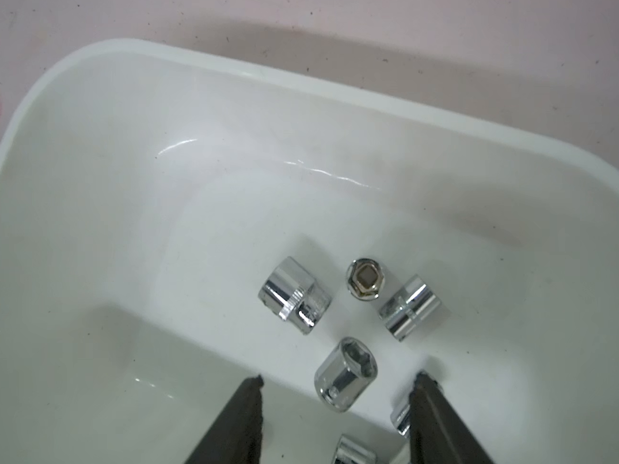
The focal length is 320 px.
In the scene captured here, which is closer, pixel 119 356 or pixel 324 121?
pixel 324 121

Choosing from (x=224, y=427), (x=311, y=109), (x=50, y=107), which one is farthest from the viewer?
(x=50, y=107)

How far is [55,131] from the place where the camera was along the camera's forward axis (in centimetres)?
14.5

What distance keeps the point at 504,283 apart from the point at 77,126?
8.10 inches

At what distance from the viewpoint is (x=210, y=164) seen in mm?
188

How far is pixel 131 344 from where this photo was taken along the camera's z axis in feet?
0.632

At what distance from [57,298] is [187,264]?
5.9 cm

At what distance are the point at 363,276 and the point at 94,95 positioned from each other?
139 mm

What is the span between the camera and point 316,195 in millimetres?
170

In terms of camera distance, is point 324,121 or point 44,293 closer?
point 324,121

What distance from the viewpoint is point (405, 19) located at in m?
0.165

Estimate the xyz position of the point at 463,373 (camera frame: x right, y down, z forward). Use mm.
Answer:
(72, 61, 147)

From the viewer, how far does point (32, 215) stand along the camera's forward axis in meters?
0.152

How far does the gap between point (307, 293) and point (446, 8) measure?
15.8cm

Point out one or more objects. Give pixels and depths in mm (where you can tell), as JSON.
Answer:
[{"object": "white storage box", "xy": [324, 81]}, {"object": "socket", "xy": [345, 391], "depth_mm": 154}]

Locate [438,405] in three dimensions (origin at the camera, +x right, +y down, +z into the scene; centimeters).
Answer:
(3.2, 4.0, 8.0)

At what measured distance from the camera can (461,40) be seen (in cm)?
15.7

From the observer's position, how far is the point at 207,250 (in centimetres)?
18.5
